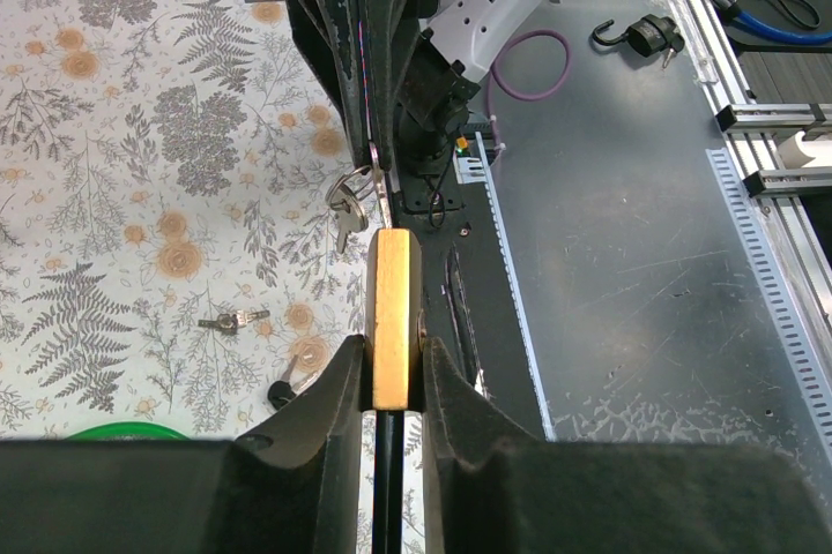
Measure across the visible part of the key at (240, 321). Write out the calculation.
Actual size ≈ 6.2 cm
Edge pixels: (208, 328), (269, 316)
Size in the image = sqrt((269 - 208)^2 + (328 - 316)^2) = 62 px
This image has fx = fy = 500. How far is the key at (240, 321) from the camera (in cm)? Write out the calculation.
Distance = focal length * actual size / size in the image = 500 * 6.2 / 62 = 50.0 cm
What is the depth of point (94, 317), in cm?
49.0
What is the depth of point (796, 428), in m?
0.583
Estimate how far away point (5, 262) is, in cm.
49.3
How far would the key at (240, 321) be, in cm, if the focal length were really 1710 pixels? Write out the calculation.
Distance = focal length * actual size / size in the image = 1710 * 6.2 / 62 = 171.0 cm
